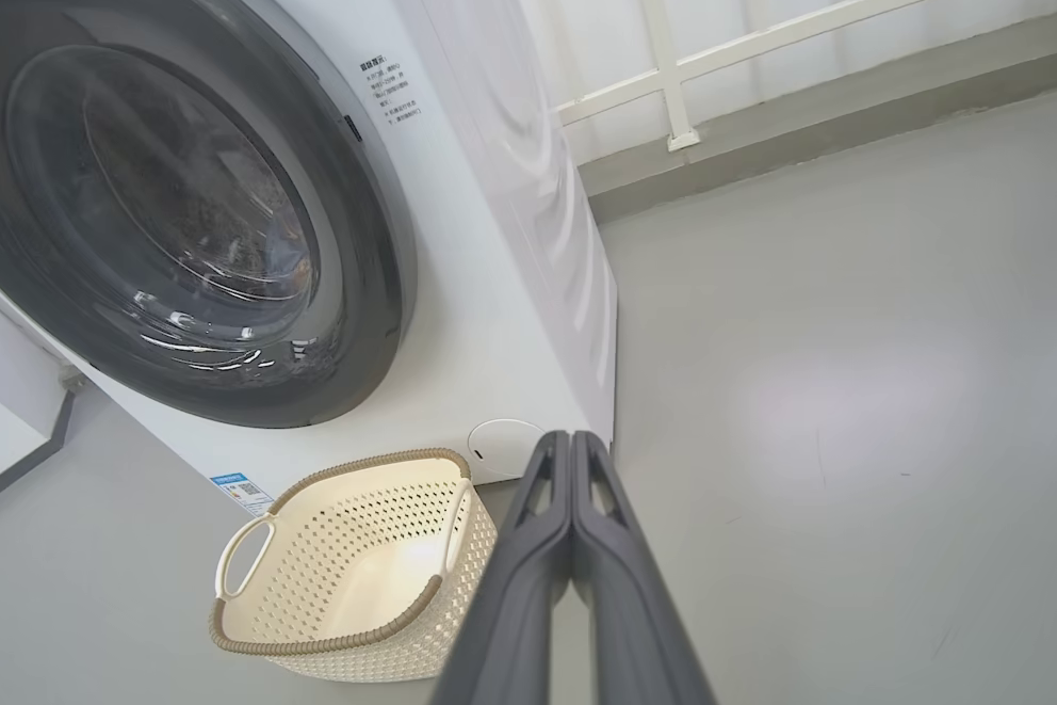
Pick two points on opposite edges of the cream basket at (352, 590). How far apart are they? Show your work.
True size ~ 23.8 cm
Endpoints: (352, 463), (352, 681)
Size in the image = 681 - 463 = 218 px
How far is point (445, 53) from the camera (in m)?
0.417
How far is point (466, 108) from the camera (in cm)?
43.3
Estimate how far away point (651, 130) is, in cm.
130.4
